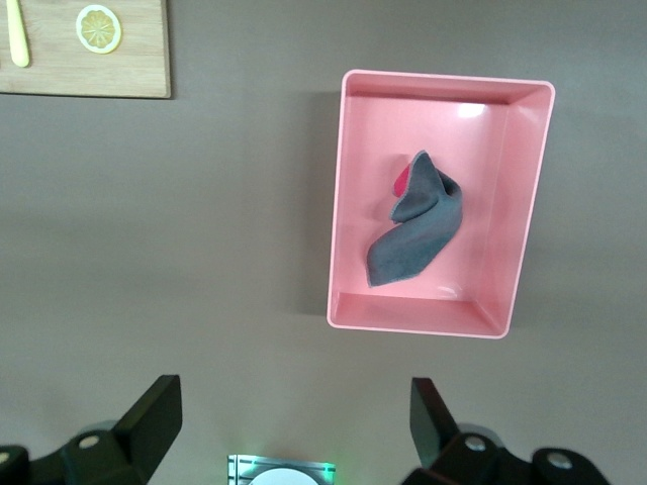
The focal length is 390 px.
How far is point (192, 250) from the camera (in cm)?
60.7
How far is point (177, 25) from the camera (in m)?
0.524
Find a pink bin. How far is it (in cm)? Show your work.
Location: (481, 126)
Endpoints: (334, 197), (531, 210)
Size in pixels = sqrt((531 - 334)**2 + (210 - 197)**2) = 197 px
True size ~ 25.9 cm
Distance = focal length * true size / size in pixels = 390 * 25.9 / 197 = 51.3 cm
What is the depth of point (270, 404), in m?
0.675
